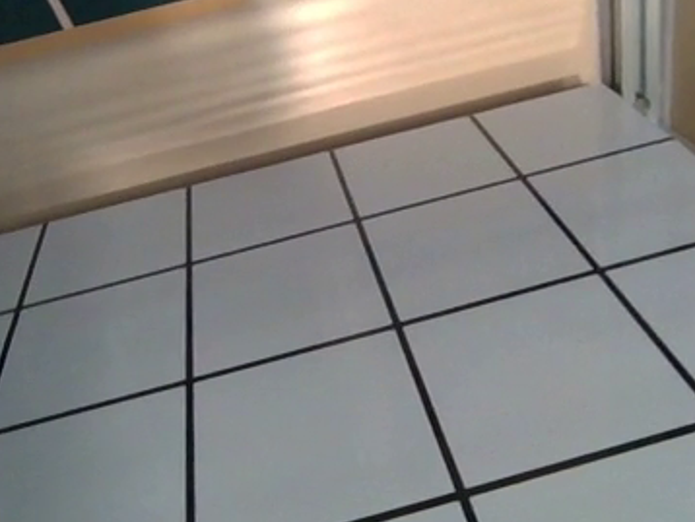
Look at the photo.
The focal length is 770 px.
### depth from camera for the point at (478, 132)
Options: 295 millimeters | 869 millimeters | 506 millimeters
506 millimeters

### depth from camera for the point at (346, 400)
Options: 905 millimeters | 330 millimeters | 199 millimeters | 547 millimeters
330 millimeters

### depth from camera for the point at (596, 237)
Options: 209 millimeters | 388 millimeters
388 millimeters

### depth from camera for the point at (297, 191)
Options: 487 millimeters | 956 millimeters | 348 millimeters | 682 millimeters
487 millimeters

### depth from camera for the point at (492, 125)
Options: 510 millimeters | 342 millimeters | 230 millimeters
510 millimeters

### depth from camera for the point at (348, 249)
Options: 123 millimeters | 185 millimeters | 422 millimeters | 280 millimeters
422 millimeters

